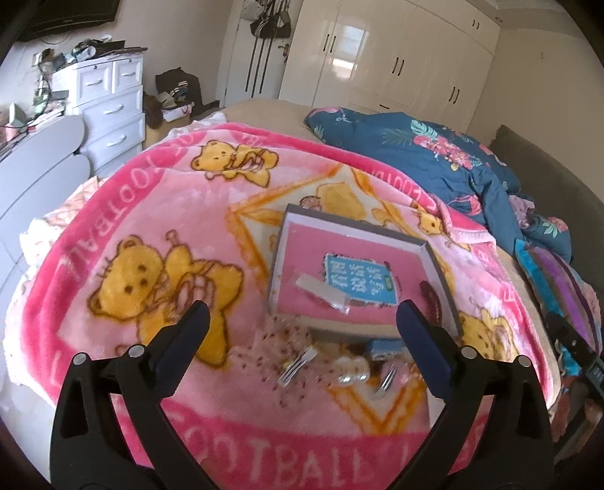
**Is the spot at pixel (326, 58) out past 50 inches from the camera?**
yes

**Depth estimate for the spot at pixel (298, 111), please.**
49.7 inches

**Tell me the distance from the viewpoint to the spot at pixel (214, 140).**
21.9 inches

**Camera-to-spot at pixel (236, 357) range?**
9.0 inches

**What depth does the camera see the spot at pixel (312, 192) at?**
21.0 inches

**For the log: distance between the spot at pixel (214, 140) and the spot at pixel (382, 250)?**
19.9 inches

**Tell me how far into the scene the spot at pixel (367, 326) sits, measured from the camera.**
12.0 inches

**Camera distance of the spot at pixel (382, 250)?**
17.4 inches

